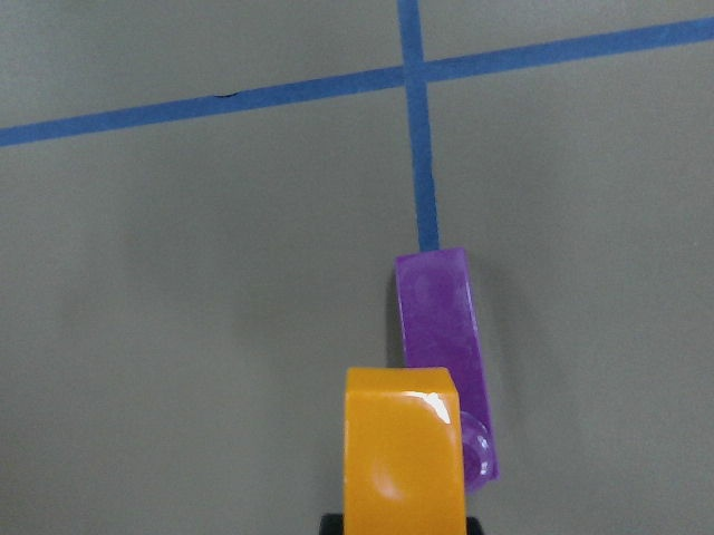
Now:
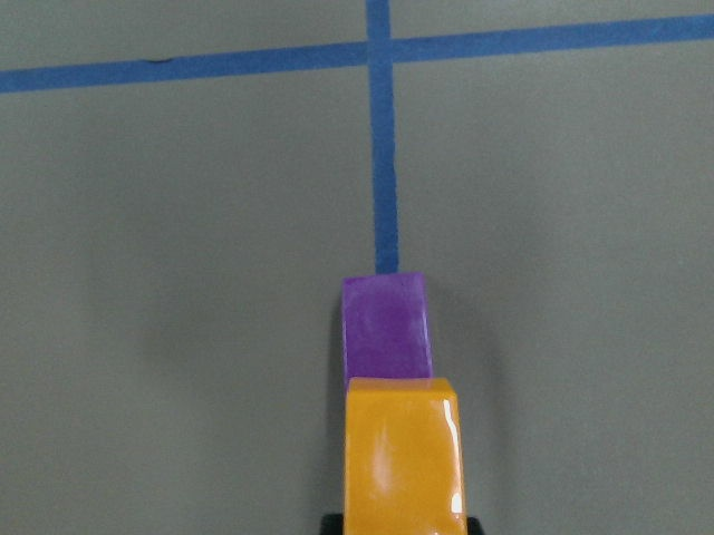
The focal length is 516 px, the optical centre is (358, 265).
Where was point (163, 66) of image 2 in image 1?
[230, 99]
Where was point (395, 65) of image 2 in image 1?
[429, 84]
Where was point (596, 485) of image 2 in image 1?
[624, 442]
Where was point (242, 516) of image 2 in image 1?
[319, 476]
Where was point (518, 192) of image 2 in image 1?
[543, 189]
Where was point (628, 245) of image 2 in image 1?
[645, 230]
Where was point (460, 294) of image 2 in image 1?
[495, 281]
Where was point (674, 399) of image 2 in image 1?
[693, 365]
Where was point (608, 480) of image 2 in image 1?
[635, 438]
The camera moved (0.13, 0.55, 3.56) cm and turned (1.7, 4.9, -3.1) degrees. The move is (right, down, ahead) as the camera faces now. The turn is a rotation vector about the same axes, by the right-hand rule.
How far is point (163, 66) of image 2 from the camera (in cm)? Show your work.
In image 1: (230, 99)
Lens distortion: small
With the camera's turn undone = (230, 99) rotated by (-1.7, -4.9, 3.1) degrees = (192, 104)
Shift in y = 104 - 66 = 38 px
Pixels from centre = 104 - 265 = -161 px
Depth = (focal length * move down - pixels from centre * move ahead) / shift = (516 * 0.55 - (-161) * 3.56) / 38 = (283.8 - (-573.16)) / 38 = 856.96 / 38 = 22.6 cm
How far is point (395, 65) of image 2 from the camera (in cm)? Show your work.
In image 1: (429, 84)
Lens distortion: small
With the camera's turn undone = (429, 84) rotated by (-1.7, -4.9, 3.1) degrees = (393, 105)
Shift in y = 105 - 65 = 40 px
Pixels from centre = 105 - 265 = -160 px
Depth = (focal length * move down - pixels from centre * move ahead) / shift = (516 * 0.55 - (-160) * 3.56) / 40 = (283.8 - (-569.6)) / 40 = 853.4 / 40 = 21.3 cm
